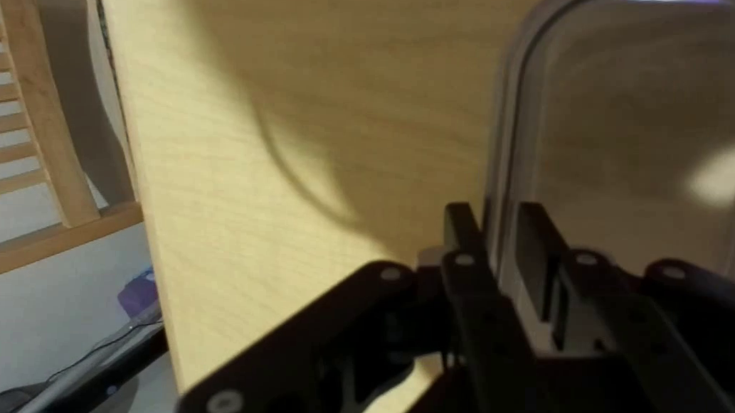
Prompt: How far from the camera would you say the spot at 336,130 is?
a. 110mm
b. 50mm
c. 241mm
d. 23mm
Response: c.

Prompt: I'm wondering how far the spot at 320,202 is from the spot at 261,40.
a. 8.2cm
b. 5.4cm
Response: a.

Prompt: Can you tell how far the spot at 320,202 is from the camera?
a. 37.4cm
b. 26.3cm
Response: b.

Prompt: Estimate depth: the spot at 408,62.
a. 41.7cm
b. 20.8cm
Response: b.

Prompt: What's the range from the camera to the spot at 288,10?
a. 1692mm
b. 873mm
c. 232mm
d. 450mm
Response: c.

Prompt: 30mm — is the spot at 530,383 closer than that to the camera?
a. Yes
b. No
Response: b.

